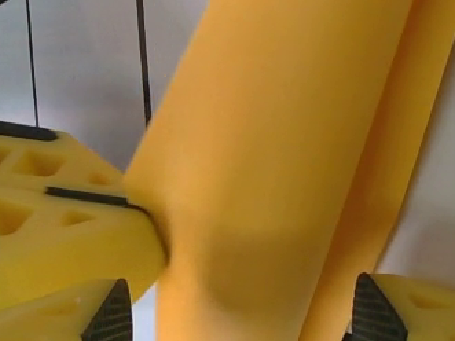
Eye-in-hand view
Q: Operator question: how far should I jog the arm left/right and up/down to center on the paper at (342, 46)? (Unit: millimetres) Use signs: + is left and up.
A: -14, 45
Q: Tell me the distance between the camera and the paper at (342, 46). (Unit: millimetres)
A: 79
